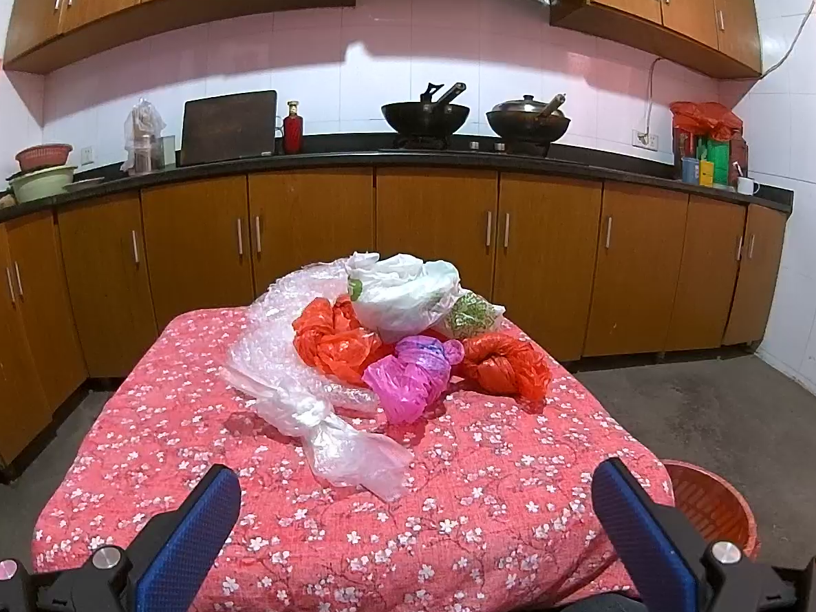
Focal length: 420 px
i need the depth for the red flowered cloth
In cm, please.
25.9 cm

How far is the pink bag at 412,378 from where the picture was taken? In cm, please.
36.2 cm

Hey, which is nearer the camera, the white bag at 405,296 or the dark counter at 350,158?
the white bag

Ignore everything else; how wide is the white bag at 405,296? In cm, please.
11.3 cm

